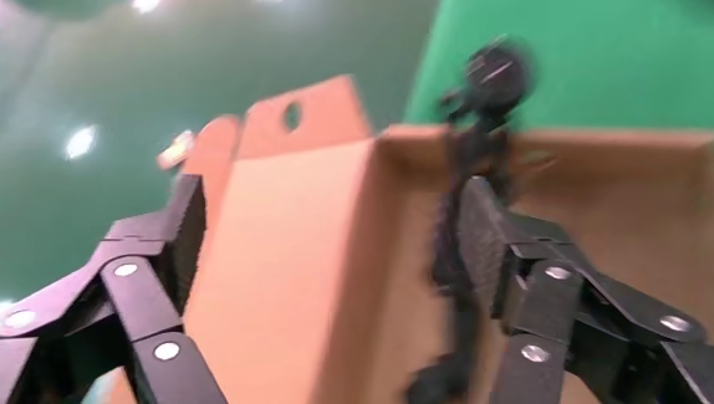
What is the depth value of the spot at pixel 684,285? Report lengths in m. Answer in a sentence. The range from the camera to the spot at pixel 684,285 is 0.298 meters.
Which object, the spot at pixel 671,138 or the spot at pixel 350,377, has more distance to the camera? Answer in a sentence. Between the spot at pixel 671,138 and the spot at pixel 350,377, the one lying at greater depth is the spot at pixel 350,377.
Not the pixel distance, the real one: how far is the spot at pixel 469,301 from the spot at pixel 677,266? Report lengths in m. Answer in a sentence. The real-world distance between the spot at pixel 469,301 and the spot at pixel 677,266 is approximately 0.108 meters.
